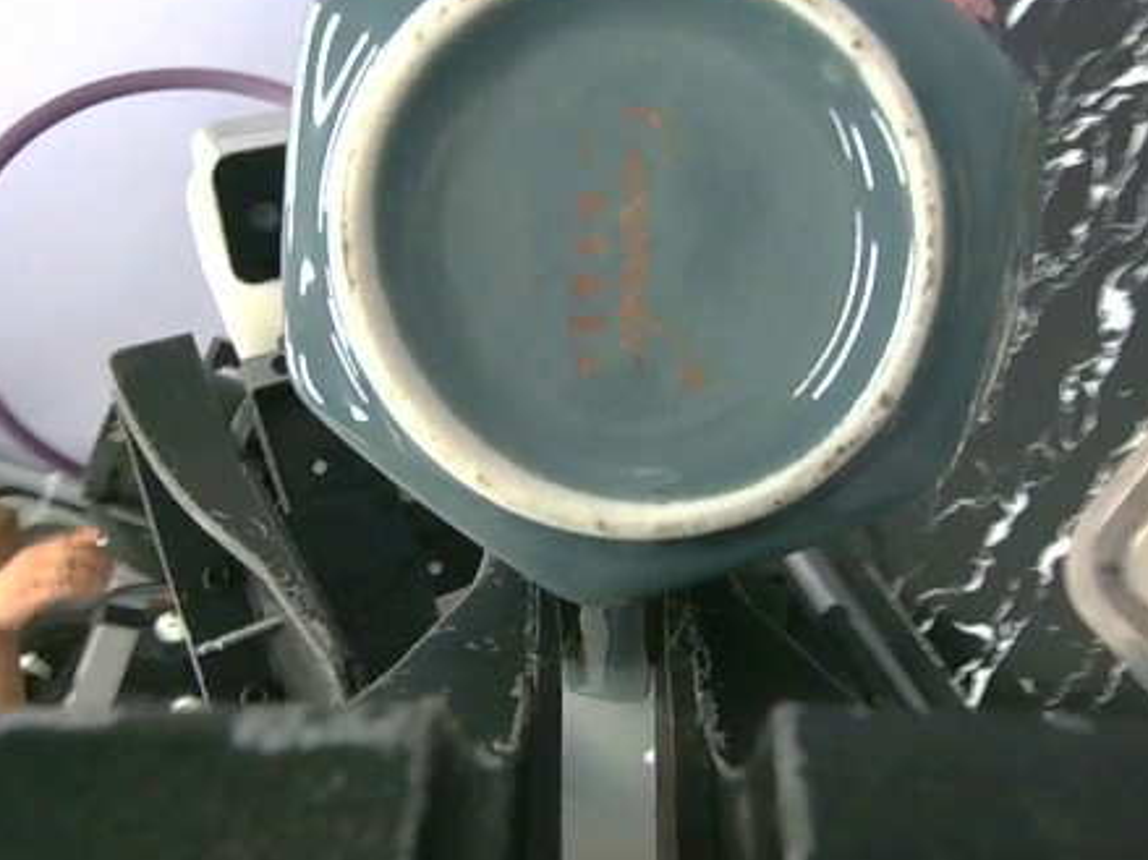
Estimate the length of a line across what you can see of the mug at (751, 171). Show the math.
True size: about 5.9 cm
Opposite edges: (286, 318), (1024, 86)
Size in the image = sqrt((1024 - 286)^2 + (318 - 86)^2) = 774 px
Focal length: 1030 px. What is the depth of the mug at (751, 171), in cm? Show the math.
Distance from the camera = focal length * true size / size in the image = 1030 * 5.9 / 774 = 7.9 cm
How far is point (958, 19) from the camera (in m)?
0.073
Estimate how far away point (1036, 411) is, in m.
0.479
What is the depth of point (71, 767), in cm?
3.3
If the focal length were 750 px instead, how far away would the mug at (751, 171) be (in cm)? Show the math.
Distance from the camera = focal length * true size / size in the image = 750 * 5.9 / 774 = 5.7 cm
